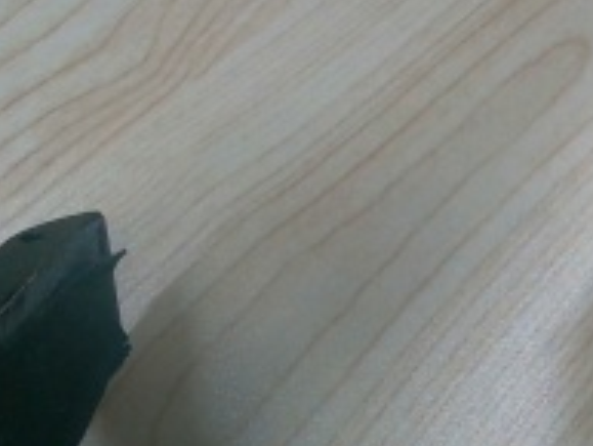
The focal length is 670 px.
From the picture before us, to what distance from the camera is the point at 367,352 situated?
0.10 meters

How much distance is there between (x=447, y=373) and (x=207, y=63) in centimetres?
7.1

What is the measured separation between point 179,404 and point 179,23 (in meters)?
0.07

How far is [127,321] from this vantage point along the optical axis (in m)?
0.11

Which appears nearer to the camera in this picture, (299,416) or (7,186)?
(299,416)

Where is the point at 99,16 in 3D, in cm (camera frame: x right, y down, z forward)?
(-3.7, -3.9, 13.4)

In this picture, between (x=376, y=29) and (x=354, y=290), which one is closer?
(x=354, y=290)

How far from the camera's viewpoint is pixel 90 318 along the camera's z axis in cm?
8.6

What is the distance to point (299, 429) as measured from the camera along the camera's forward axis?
0.10m

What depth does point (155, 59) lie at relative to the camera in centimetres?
12.8

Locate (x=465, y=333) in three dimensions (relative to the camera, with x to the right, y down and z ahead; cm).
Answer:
(2.6, 1.7, 10.1)

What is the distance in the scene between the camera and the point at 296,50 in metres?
0.13

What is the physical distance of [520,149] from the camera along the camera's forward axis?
0.378 ft

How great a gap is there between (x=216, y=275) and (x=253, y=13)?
0.05m

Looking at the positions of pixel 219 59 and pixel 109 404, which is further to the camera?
pixel 219 59

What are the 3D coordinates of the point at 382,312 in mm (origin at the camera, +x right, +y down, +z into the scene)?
(14, 14, 104)

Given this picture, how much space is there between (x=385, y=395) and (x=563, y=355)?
28 millimetres

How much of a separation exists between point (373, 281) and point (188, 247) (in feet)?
0.10

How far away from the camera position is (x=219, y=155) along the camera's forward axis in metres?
0.12

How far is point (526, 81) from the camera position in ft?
0.40
